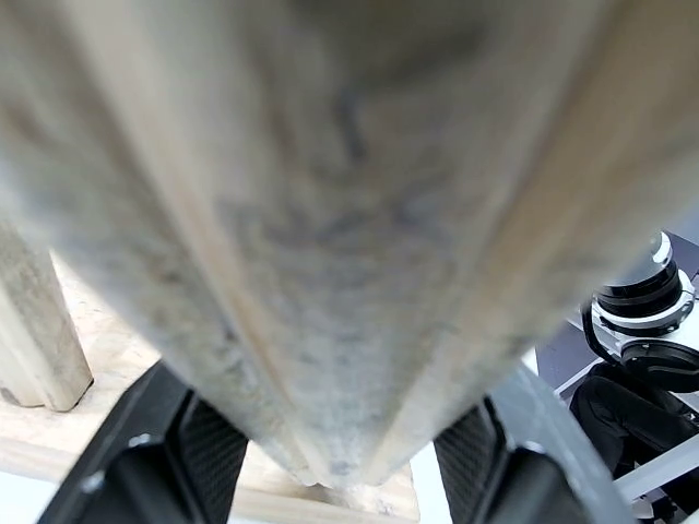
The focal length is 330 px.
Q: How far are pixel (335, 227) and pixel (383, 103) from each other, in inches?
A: 0.5 in
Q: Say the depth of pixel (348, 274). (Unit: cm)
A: 4.2 cm
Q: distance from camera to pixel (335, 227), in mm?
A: 38 mm
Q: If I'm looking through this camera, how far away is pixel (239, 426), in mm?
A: 70 mm
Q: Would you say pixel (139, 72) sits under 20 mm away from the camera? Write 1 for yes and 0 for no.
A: 0
